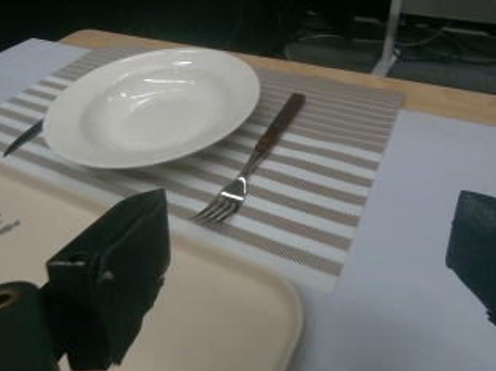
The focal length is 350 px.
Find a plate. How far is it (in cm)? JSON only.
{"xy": [165, 100], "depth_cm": 39.3}
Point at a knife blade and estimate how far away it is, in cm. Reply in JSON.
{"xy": [30, 133], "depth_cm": 37.2}
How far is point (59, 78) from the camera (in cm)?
46.2
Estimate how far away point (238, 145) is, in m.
0.34
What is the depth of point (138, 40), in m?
0.58
